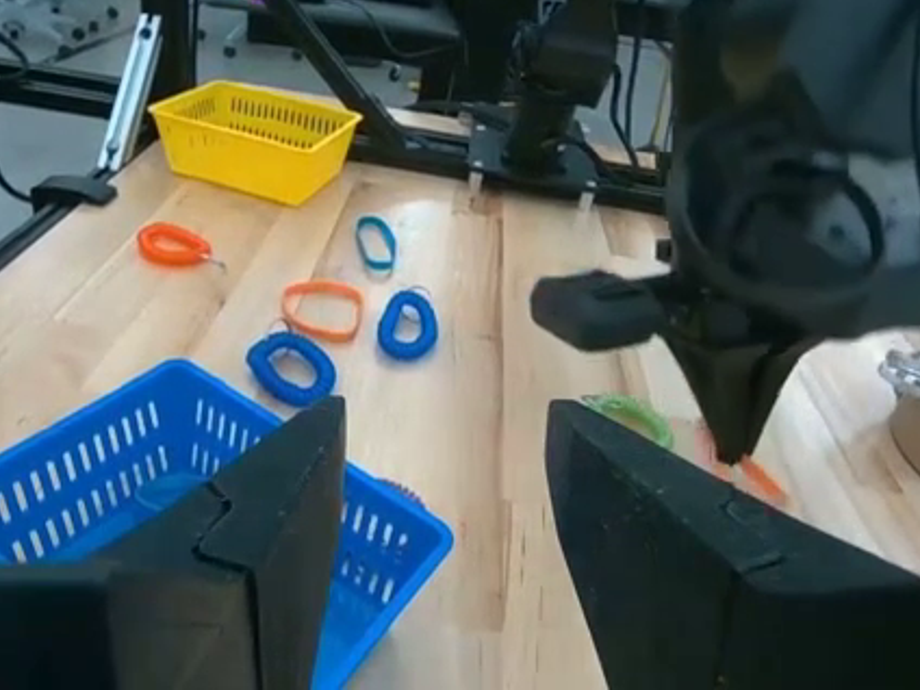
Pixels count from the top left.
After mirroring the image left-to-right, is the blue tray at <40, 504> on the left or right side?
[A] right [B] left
A
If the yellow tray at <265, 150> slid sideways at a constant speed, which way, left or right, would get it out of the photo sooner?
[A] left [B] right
A
